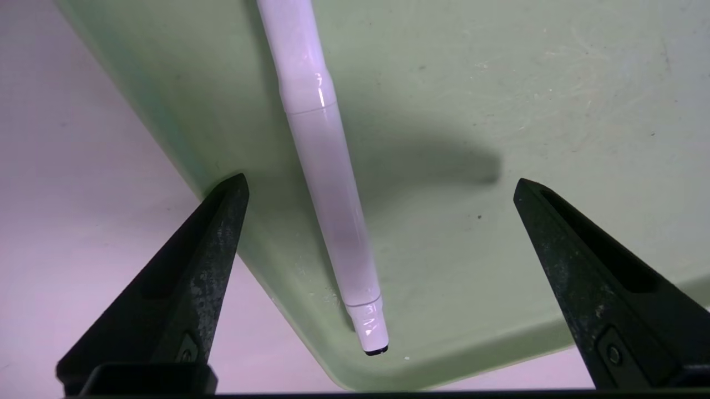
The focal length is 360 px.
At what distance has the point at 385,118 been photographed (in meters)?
0.121

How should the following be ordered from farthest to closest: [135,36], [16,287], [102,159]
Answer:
[16,287] → [102,159] → [135,36]

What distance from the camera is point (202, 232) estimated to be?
0.310ft

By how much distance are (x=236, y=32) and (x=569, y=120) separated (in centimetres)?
11.4

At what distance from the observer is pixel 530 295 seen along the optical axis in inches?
6.60

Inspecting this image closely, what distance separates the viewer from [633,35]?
11.2 centimetres

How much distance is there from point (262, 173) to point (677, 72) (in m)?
0.145

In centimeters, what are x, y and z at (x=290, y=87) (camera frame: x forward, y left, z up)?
(10.7, 1.9, 3.4)

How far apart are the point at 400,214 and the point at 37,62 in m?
0.129

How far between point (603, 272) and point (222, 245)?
96 mm

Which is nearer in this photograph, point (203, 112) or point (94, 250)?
point (203, 112)

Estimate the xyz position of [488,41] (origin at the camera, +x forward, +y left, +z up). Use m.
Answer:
(0.110, -0.042, 0.050)

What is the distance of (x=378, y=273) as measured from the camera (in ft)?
0.510

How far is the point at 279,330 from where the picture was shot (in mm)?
173

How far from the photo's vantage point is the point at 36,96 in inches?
4.46

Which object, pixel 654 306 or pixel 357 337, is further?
pixel 357 337

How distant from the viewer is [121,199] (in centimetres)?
13.3

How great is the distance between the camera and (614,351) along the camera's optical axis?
0.077m

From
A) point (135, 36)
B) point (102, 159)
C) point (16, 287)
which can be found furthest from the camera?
point (16, 287)

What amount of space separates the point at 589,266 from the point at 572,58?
7.0 centimetres

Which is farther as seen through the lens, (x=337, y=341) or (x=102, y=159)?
(x=337, y=341)

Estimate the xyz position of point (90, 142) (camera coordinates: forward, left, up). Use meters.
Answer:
(0.122, 0.091, 0.021)

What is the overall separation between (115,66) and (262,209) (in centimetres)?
6.5
